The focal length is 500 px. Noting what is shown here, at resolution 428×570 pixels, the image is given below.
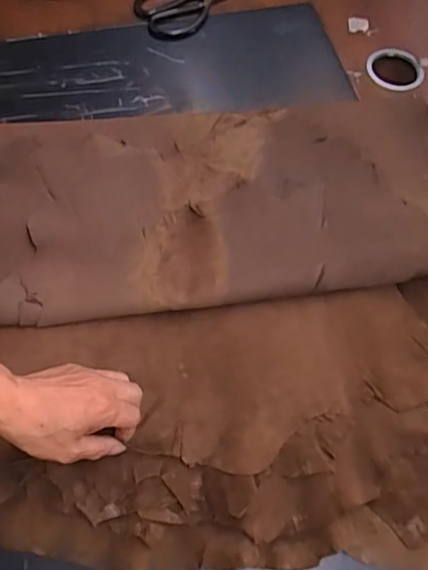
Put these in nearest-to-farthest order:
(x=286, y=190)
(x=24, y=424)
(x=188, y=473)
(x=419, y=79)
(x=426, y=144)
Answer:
(x=24, y=424) → (x=188, y=473) → (x=286, y=190) → (x=426, y=144) → (x=419, y=79)

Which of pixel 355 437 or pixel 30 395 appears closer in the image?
pixel 30 395

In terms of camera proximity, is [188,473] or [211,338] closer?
[188,473]

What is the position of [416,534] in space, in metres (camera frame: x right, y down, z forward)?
(0.198, 0.243, 0.483)

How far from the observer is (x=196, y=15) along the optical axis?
0.861m

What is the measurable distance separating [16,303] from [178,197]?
0.224 metres

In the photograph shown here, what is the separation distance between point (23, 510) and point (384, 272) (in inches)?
18.08

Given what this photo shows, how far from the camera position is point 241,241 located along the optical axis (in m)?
0.583

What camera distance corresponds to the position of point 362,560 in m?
0.474

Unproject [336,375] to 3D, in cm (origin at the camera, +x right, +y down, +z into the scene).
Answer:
(13.4, 9.9, 54.1)

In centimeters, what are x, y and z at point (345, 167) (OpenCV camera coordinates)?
(16.9, -15.2, 64.2)

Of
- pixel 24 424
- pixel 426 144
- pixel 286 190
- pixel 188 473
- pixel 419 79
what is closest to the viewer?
pixel 24 424

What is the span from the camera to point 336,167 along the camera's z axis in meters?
0.638

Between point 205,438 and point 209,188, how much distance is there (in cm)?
29.5

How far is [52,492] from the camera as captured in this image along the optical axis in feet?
1.579

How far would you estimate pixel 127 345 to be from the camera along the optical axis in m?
0.545

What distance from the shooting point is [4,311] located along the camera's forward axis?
540mm

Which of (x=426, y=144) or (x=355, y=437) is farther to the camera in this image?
(x=426, y=144)

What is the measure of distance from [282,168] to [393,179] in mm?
156

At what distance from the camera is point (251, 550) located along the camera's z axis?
0.466 m

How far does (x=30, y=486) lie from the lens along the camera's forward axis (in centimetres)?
48.4

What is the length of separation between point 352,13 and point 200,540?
2.875 ft

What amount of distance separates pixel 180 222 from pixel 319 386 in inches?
9.89
